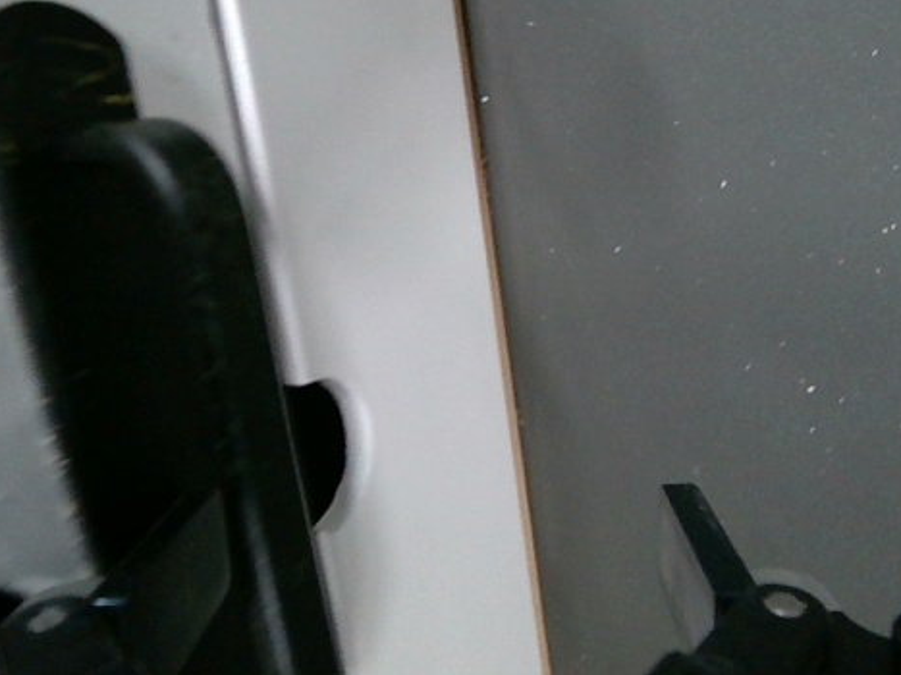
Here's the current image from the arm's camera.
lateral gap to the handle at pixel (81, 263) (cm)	left: 6
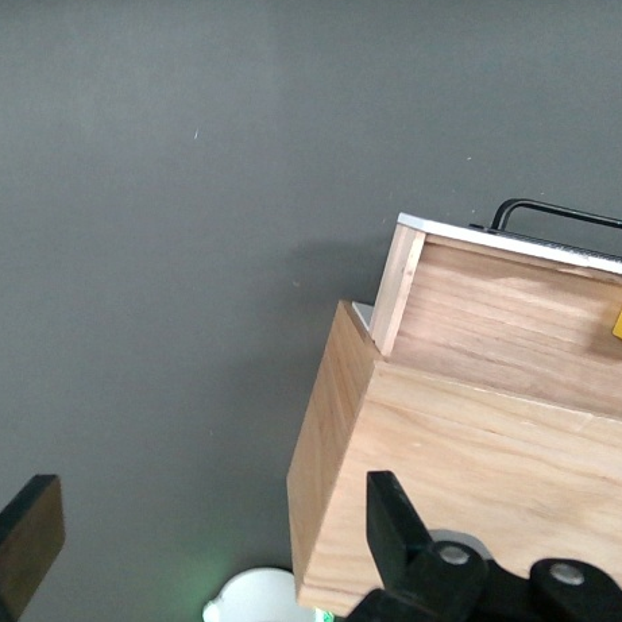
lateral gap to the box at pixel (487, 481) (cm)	right: 22
